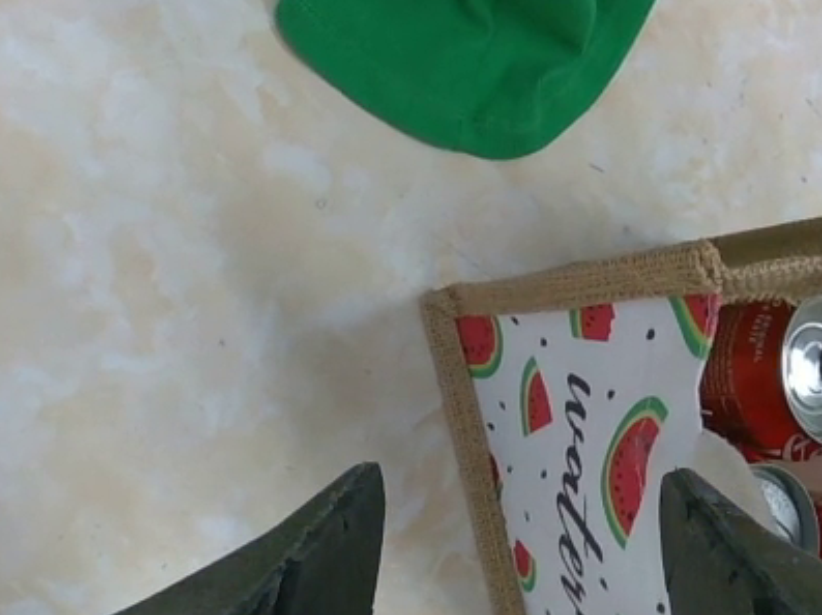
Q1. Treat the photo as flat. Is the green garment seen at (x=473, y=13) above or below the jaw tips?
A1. above

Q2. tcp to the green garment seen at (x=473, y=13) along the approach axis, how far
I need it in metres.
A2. 0.227 meters

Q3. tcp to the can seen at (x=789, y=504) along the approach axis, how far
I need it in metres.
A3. 0.056 meters

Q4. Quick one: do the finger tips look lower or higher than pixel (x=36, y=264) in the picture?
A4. lower

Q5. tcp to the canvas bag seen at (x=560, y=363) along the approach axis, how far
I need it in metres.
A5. 0.088 meters

